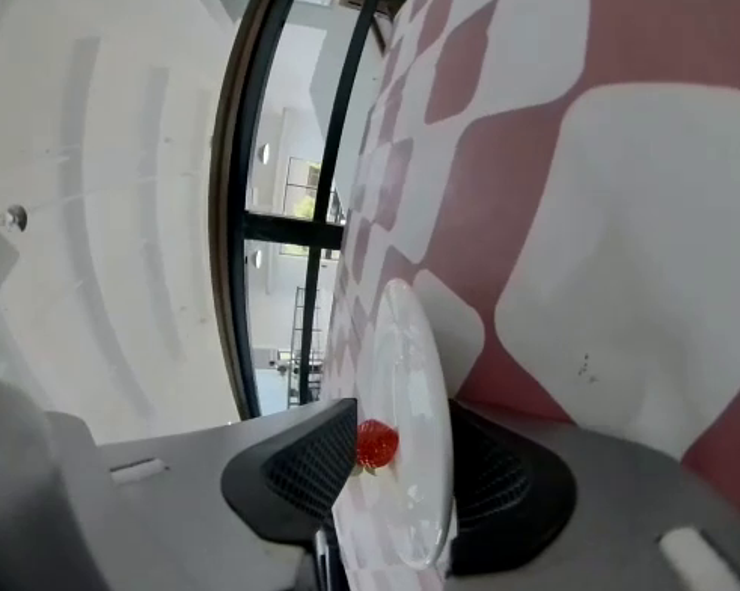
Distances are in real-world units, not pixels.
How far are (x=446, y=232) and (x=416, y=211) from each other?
4.4cm

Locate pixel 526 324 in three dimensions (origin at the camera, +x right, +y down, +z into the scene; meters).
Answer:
(0.053, 0.011, 0.067)

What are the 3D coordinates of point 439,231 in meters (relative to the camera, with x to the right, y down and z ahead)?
(0.039, -0.037, 0.123)

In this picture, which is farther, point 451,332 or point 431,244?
point 431,244

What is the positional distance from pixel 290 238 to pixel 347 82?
0.358 m

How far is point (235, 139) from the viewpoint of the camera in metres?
0.360

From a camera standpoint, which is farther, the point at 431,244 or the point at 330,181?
the point at 330,181

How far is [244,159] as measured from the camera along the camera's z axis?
1.268 ft

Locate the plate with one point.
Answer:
(416, 377)

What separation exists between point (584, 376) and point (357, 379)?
252 mm

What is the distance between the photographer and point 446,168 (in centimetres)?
11.6

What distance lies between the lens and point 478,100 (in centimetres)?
8.5

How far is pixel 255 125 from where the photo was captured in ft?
1.205

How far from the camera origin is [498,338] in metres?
0.080

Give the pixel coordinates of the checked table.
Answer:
(636, 196)

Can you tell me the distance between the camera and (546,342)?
0.194 ft

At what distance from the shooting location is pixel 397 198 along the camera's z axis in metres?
0.186

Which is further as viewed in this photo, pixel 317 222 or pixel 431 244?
pixel 317 222

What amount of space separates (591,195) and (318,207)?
496mm

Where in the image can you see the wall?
[107, 122]
